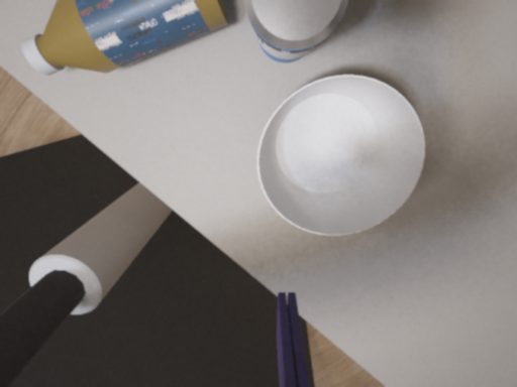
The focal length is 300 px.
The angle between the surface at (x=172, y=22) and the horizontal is 43 deg.
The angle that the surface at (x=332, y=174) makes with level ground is 0 deg.
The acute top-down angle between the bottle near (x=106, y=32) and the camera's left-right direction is 19 deg.
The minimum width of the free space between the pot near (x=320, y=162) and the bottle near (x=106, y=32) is 8cm.
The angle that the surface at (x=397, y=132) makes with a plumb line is 15 deg.
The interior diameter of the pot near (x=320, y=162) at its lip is 13cm.
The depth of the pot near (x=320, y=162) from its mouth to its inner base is 7cm.
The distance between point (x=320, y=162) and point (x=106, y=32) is 22cm.
